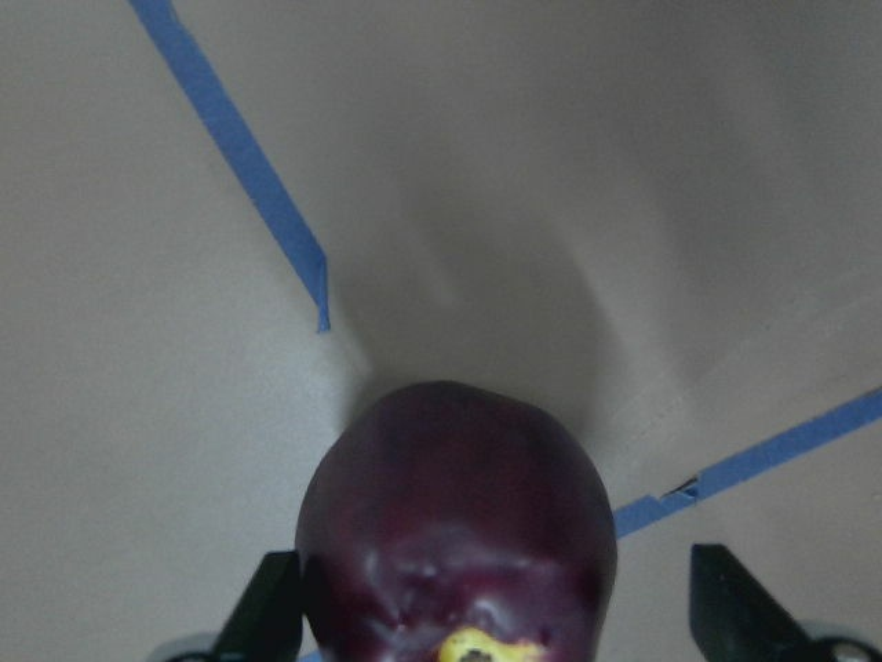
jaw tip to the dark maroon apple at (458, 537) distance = 3.2 cm.
